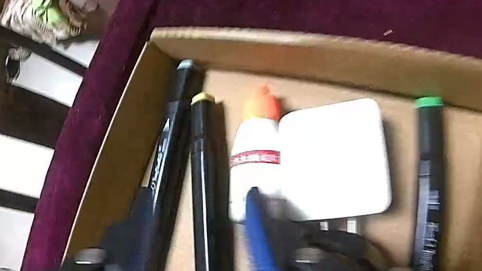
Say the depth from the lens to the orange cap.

roughly 6.0in

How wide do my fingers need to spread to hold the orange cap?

roughly 0.6in

